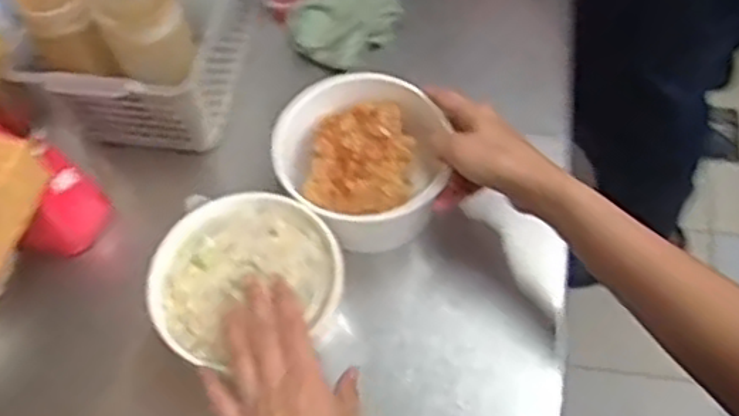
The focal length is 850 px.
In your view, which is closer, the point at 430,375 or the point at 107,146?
the point at 430,375

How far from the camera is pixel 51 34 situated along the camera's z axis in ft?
2.209

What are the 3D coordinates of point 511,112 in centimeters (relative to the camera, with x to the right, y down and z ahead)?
(13.7, -9.2, 81.7)

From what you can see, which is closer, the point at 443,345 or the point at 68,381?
the point at 443,345

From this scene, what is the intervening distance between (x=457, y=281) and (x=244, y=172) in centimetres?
26.9

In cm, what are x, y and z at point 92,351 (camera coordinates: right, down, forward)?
(-23.8, 12.3, 75.5)

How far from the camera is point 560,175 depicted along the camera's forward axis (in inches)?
23.05

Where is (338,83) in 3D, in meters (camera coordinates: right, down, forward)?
(-0.025, -0.103, 0.698)

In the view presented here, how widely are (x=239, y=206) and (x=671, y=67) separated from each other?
0.702 m

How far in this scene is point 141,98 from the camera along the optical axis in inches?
27.31

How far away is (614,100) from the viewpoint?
1182 mm

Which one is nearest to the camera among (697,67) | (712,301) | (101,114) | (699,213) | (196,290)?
(712,301)

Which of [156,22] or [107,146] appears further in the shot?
[107,146]

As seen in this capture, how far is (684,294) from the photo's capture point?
0.541 m

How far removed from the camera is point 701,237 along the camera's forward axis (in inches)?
64.52

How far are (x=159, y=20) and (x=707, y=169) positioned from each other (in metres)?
1.391

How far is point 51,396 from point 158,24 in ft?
1.073

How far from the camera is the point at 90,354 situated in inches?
29.67

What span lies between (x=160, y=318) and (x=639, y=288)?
33.0cm

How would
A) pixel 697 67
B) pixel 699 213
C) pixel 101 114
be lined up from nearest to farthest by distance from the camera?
pixel 101 114, pixel 697 67, pixel 699 213

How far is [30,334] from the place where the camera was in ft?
2.442

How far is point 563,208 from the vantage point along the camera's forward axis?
576 millimetres
